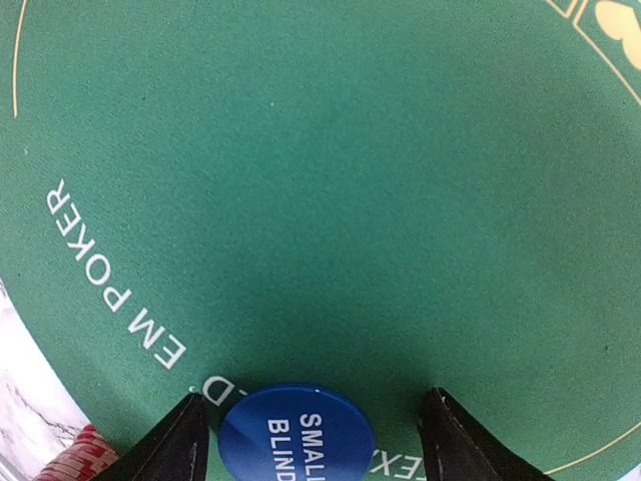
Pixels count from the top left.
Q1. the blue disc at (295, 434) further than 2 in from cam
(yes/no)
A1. Yes.

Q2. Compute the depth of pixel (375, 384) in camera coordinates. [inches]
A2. The camera is 3.7 in from pixel (375, 384).

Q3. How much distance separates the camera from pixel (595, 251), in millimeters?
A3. About 88 mm from the camera.

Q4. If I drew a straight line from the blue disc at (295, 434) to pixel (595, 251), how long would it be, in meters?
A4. It's about 0.112 m.

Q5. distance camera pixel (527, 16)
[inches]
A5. It's 3.2 in away.

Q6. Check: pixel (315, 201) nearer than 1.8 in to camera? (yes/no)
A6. No.

